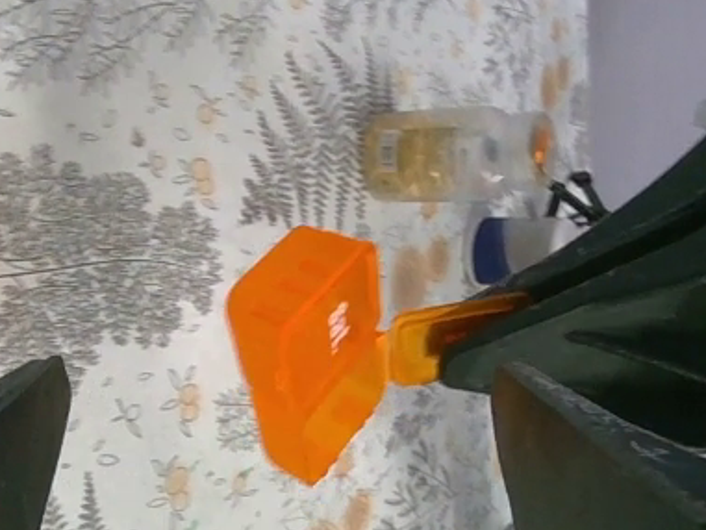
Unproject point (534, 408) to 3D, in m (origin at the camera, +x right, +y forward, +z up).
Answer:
(0.028, 0.128, -0.023)

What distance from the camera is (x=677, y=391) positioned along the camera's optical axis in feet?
0.737

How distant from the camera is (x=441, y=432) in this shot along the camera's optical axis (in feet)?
1.802

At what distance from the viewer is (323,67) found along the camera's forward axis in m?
0.411

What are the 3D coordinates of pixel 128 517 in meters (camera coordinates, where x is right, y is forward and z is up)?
(-0.090, 0.311, -0.101)

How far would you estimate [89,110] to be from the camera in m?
0.287

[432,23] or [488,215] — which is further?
[488,215]

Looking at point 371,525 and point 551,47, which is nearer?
point 371,525

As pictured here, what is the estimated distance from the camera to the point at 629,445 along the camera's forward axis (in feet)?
0.341

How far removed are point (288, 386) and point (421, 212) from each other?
342 millimetres

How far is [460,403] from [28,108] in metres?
0.388

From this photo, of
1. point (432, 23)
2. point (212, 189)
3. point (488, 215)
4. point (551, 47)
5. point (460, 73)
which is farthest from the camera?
point (551, 47)

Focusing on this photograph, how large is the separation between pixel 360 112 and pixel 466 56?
0.143m

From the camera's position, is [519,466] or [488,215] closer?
[519,466]

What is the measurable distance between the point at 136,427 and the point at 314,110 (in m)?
0.184

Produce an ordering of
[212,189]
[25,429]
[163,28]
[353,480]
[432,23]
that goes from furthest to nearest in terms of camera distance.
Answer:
1. [432,23]
2. [353,480]
3. [212,189]
4. [163,28]
5. [25,429]

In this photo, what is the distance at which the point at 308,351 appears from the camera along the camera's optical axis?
0.181 m

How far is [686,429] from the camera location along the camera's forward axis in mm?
224

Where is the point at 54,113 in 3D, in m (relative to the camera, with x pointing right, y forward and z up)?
(-0.106, 0.274, 0.053)

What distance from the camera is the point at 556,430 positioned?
11.7 centimetres

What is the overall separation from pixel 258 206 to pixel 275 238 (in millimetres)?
20

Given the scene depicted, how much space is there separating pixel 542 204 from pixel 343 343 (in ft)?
1.663

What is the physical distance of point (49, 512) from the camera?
0.278 metres
